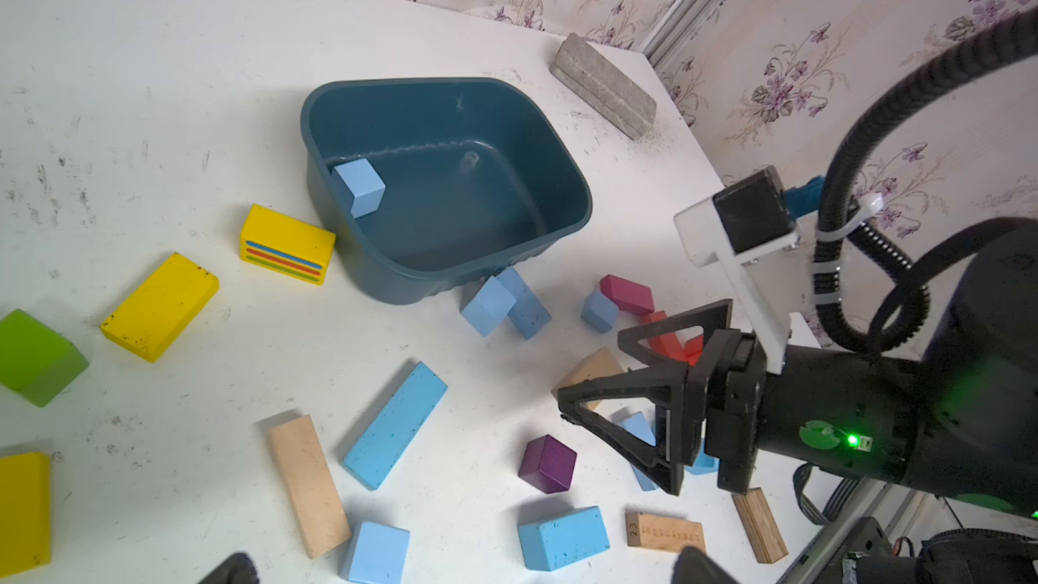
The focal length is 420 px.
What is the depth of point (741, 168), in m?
0.738
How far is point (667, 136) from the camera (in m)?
0.667
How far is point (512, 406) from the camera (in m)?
0.350
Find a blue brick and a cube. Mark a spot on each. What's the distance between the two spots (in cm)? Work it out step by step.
Blue brick: pixel (372, 566), depth ≈ 23.6 cm
Cube: pixel (19, 352), depth ≈ 20.4 cm
Offset in the image plane ≈ 20.0 cm
Depth offset = 23.6 - 20.4 = 3.2 cm
Total distance = sqrt(offset in the image plane^2 + depth offset^2) = sqrt(20.0^2 + 3.2^2) = 20.3 cm
